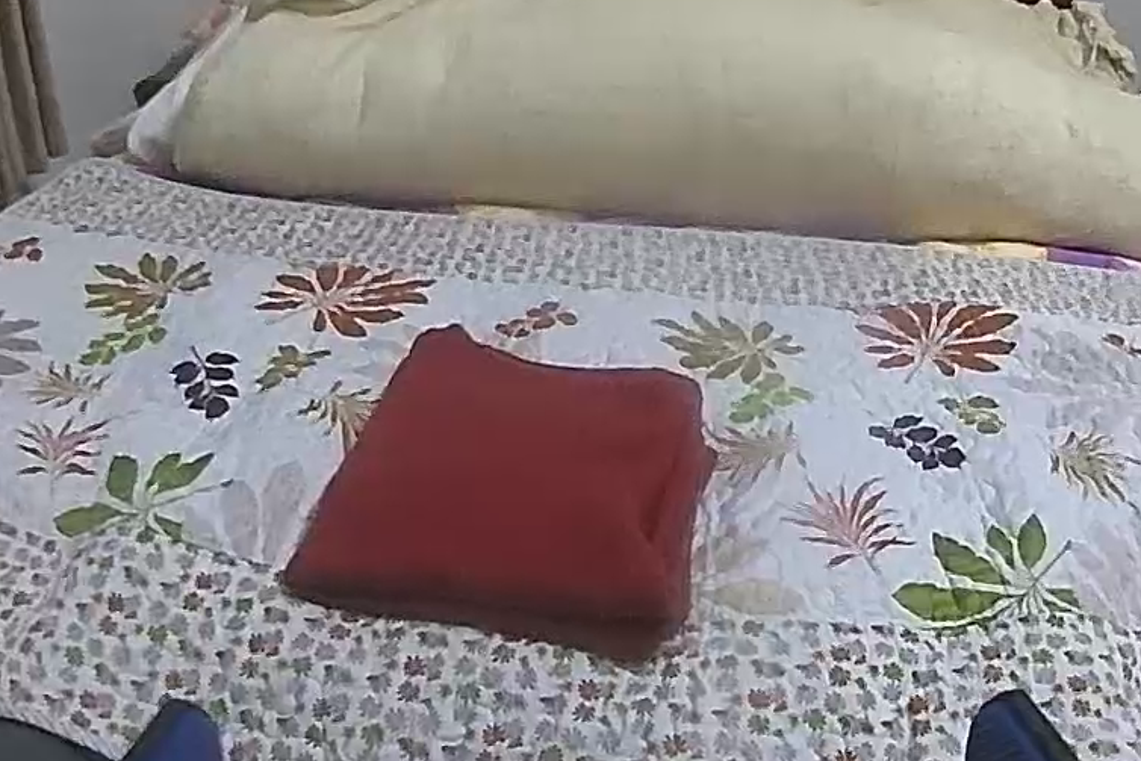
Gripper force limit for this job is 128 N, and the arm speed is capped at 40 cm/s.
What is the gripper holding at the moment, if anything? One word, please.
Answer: Nothing
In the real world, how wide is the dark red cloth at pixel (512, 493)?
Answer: Roughly 9.4 inches
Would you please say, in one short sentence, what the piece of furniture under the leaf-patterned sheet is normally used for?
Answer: It is normally used for sleeping or resting on.
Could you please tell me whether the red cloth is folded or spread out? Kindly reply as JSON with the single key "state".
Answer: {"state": "folded"}
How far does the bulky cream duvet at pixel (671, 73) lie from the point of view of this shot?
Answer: Roughly 40.0 inches
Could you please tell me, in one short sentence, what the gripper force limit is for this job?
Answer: The gripper force limit for this job is 128 N.
